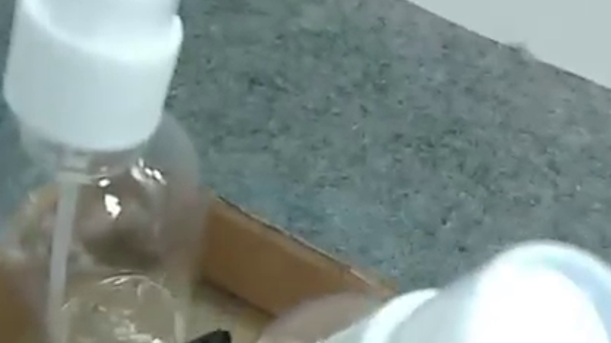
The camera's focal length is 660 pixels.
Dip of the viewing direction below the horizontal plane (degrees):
56
